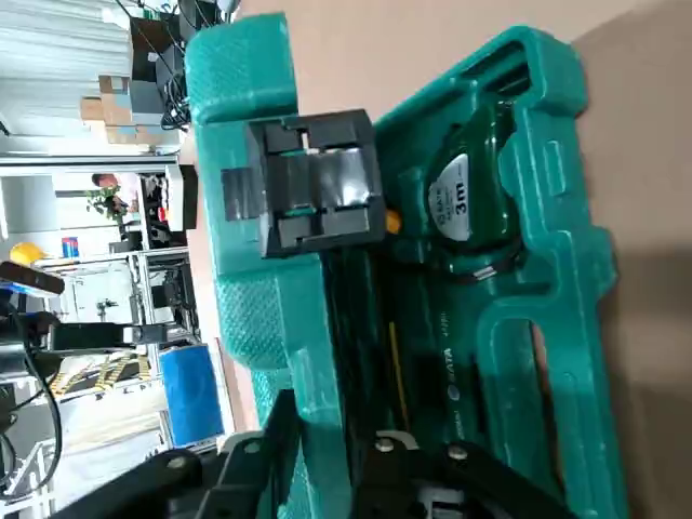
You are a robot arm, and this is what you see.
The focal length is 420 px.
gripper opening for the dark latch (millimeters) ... 50
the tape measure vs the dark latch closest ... dark latch
